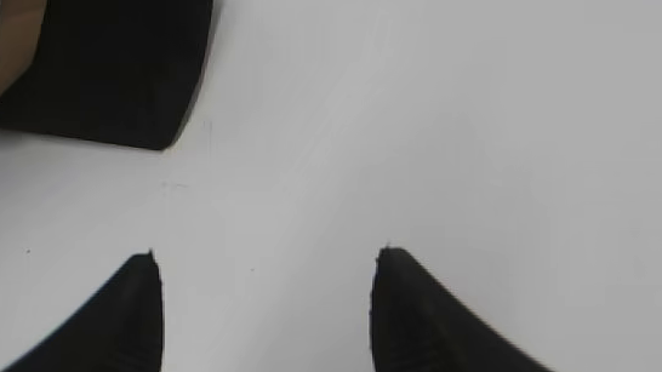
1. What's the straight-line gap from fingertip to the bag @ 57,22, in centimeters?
29.5 centimeters
